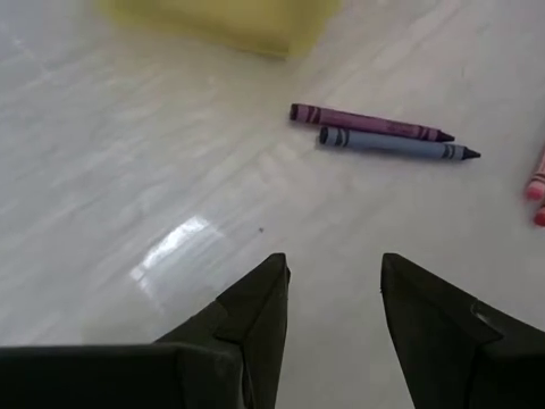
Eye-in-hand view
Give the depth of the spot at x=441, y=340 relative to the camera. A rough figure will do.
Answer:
around 7 centimetres
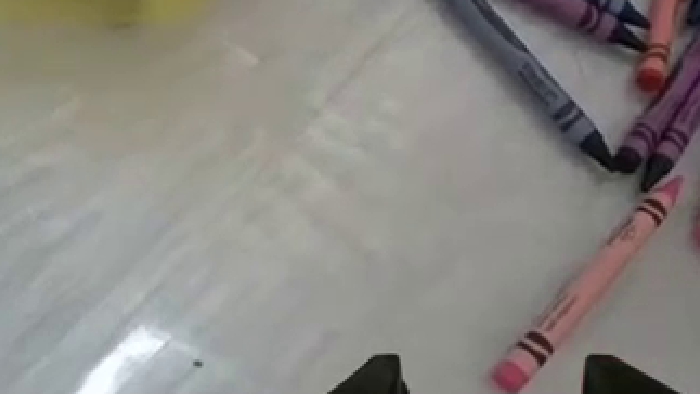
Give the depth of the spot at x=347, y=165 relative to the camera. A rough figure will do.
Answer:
around 20 centimetres
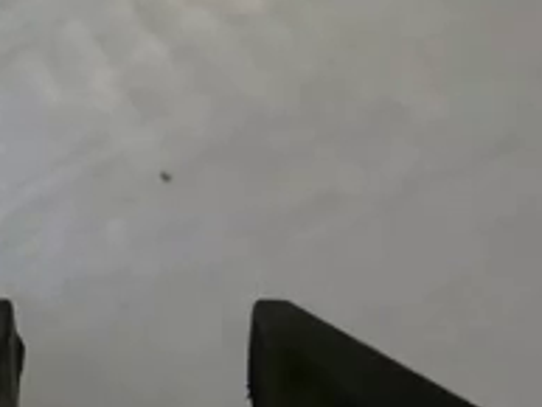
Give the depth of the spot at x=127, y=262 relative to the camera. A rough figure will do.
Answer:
around 16 centimetres
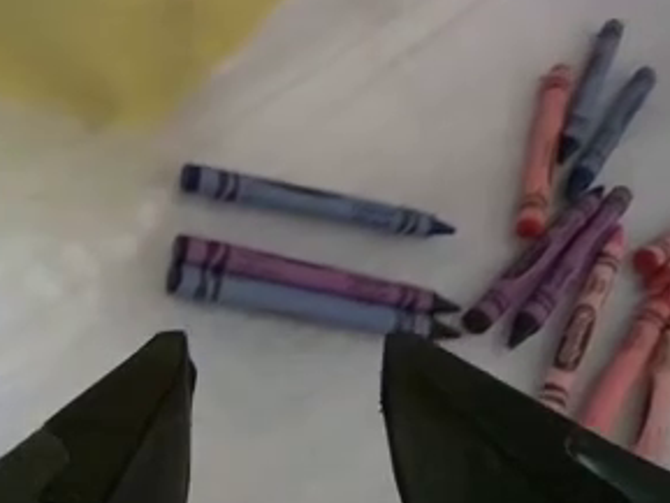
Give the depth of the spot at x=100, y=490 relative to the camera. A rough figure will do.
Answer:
around 6 centimetres
